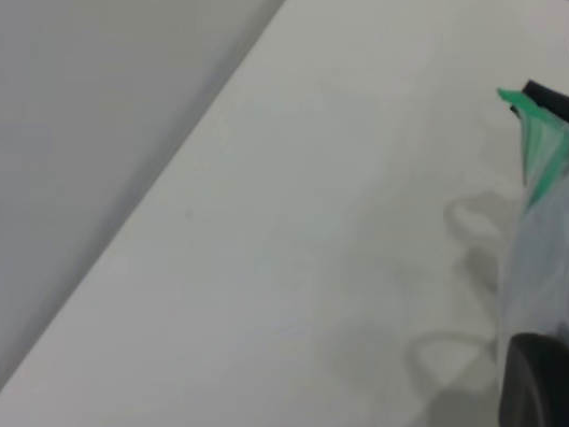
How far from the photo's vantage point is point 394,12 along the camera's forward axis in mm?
573

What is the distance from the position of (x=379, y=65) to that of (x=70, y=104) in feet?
0.828

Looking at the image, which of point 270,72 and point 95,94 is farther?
point 270,72

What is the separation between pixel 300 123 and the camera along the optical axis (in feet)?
1.641

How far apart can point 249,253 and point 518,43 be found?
0.934 ft

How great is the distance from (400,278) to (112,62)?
8.56 inches

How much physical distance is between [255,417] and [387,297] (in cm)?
10.9

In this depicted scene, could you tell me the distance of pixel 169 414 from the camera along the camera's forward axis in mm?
350

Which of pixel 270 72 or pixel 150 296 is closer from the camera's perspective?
pixel 150 296

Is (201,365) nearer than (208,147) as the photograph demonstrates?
Yes

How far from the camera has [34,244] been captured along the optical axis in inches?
15.65

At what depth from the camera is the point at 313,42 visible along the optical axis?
0.556 m

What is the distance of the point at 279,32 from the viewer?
1.872 feet

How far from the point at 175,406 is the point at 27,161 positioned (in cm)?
15.5

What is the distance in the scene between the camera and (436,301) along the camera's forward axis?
0.395 meters

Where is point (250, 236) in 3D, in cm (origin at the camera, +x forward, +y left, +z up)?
(43.2, 2.3, -1.5)

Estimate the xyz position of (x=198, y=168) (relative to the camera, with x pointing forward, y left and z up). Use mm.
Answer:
(473, 61, 32)

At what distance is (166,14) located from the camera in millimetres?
429

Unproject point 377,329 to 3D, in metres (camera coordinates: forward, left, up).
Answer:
(0.383, -0.054, -0.068)

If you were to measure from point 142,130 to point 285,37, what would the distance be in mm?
174

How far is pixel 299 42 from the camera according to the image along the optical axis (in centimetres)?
55.8
